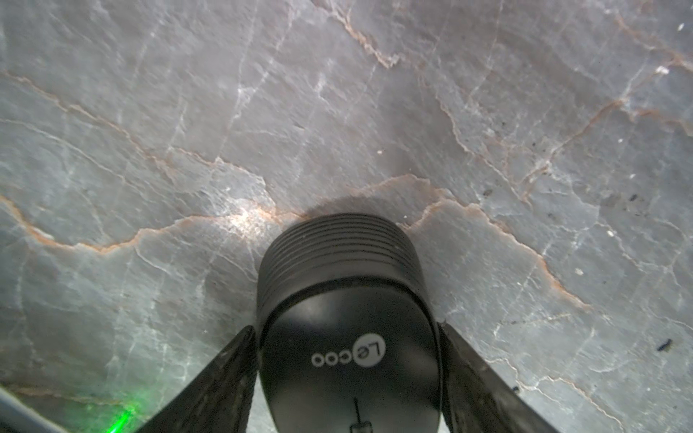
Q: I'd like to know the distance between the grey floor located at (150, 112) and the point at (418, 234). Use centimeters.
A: 10.6
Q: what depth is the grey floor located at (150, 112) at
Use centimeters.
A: 8.5
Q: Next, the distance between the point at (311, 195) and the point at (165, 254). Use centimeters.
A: 6.0
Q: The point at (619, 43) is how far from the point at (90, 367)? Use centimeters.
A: 23.5
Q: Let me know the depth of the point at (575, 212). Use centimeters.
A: 9.8
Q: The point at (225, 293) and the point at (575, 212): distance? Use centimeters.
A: 14.3
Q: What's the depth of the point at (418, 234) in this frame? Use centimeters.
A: 9.6
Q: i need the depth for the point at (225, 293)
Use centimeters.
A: 9.5
